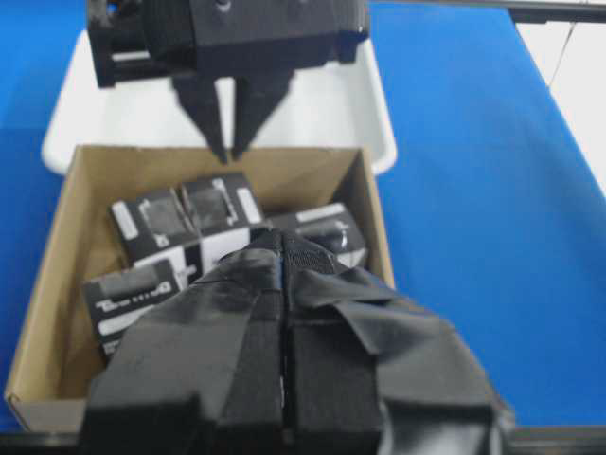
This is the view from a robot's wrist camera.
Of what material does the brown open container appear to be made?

It appears to be made of cardboard.

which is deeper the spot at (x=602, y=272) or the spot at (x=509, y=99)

The spot at (x=509, y=99)

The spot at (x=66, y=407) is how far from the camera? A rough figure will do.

29 cm

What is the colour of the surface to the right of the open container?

Blue

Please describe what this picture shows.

A dark gripper is positioned over an open cardboard box containing small black-and-white packages, with a white tray behind it on a blue surface.

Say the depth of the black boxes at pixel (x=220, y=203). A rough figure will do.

40 cm

